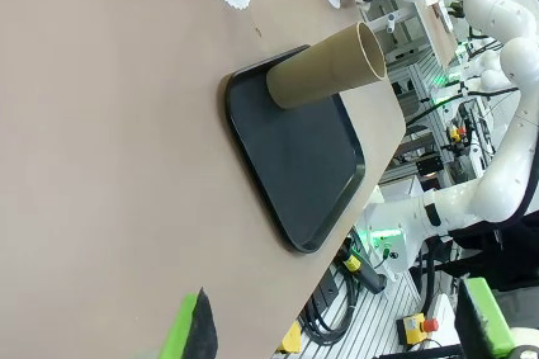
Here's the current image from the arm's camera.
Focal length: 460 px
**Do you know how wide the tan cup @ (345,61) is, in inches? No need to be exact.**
3 inches

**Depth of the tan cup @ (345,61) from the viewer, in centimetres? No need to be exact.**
59 centimetres

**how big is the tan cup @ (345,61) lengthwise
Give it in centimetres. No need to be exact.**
17 centimetres

